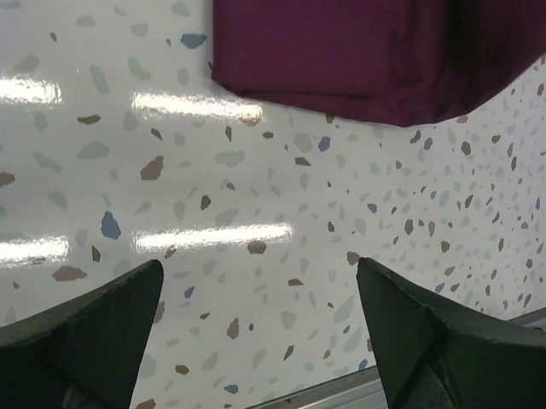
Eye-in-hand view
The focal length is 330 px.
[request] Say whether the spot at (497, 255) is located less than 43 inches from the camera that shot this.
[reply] Yep.
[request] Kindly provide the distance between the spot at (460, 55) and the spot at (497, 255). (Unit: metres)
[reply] 0.311
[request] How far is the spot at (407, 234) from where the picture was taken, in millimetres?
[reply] 393
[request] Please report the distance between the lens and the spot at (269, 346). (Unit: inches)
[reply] 13.0
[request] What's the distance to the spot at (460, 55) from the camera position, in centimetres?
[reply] 32.8
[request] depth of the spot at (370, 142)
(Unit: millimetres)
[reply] 344
